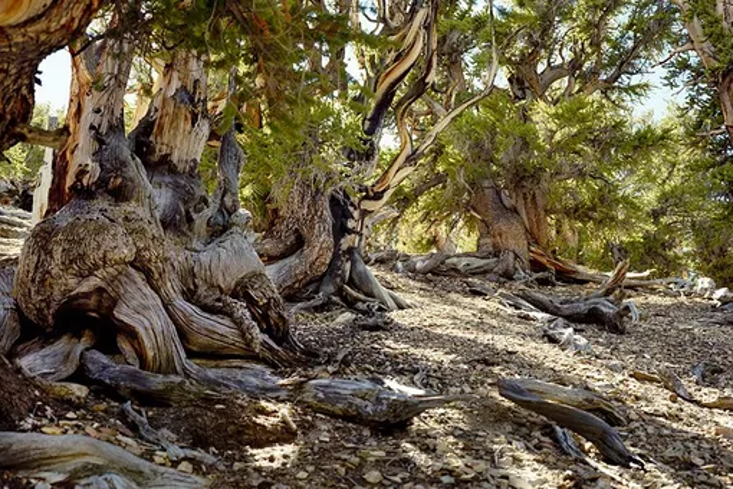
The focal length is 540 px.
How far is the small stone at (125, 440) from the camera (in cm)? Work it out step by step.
Edge pixels: (117, 435), (137, 447)
Physical span ≈ 8.9 cm
Apparent span = √((137 − 117)² + (447 − 435)²) = 23 px
Distance from the camera = focal length × physical span ÷ apparent span = 540 × 8.9 ÷ 23 = 209.0 cm
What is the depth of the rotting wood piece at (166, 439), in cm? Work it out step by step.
Edge pixels: (121, 405), (213, 464)
Physical span ≈ 42.2 cm
Apparent span = √((213 − 121)² + (464 − 405)²) = 109 px
Distance from the camera = focal length × physical span ÷ apparent span = 540 × 42.2 ÷ 109 = 209.1 cm
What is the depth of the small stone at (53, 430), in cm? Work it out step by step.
Edge pixels: (40, 429), (63, 430)
Physical span ≈ 8.2 cm
Apparent span = √((63 − 40)² + (430 − 429)²) = 23 px
Distance from the camera = focal length × physical span ÷ apparent span = 540 × 8.2 ÷ 23 = 192.5 cm
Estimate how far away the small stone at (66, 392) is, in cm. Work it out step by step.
Edge pixels: (45, 385), (87, 396)
Physical span ≈ 18.8 cm
Apparent span = √((87 − 45)² + (396 − 385)²) = 43 px
Distance from the camera = focal length × physical span ÷ apparent span = 540 × 18.8 ÷ 43 = 236.1 cm
